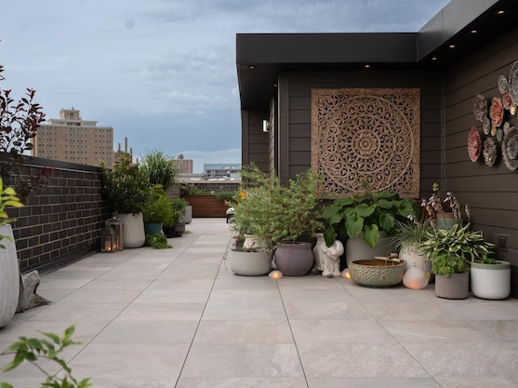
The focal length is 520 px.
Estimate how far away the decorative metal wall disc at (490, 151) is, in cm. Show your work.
Endpoints: (491, 136), (489, 166)
True size ≈ 28.8 cm
Size in the image = √((491 - 489)² + (166 - 136)²) = 30 px
Distance from the camera = focal length × true size / size in the image = 520 × 28.8 / 30 = 499.2 cm
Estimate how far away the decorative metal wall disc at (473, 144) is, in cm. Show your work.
Endpoints: (474, 127), (474, 162)
True size ≈ 35.8 cm
Size in the image = 162 - 127 = 35 px
Distance from the camera = focal length × true size / size in the image = 520 × 35.8 / 35 = 531.9 cm
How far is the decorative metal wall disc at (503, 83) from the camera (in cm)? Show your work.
Endpoints: (502, 74), (502, 94)
True size ≈ 17.4 cm
Size in the image = 94 - 74 = 20 px
Distance from the camera = focal length × true size / size in the image = 520 × 17.4 / 20 = 452.4 cm
